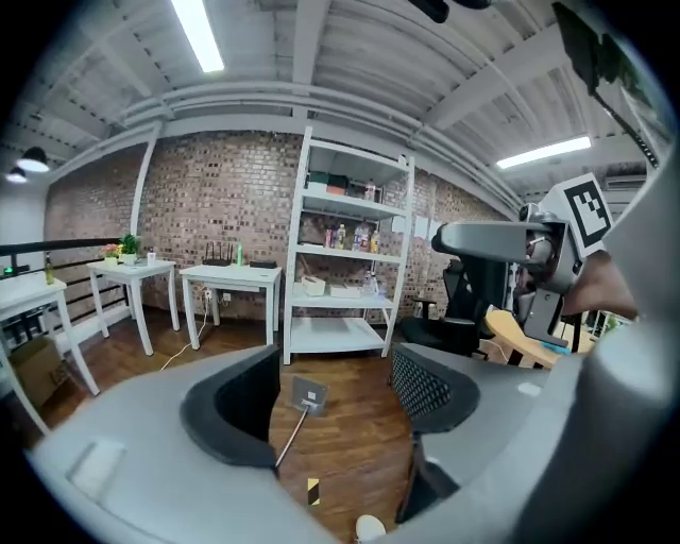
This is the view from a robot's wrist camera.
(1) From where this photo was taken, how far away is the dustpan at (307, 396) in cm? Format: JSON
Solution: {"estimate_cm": 84.9}
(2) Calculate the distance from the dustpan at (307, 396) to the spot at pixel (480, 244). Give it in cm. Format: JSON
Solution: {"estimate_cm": 117.2}
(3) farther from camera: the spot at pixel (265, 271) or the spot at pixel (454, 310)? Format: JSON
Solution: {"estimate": "spot at pixel (265, 271)"}
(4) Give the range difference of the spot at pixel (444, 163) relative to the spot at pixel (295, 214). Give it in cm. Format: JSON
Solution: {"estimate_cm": 94.1}
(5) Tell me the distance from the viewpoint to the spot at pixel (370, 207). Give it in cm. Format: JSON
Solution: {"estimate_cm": 123.9}
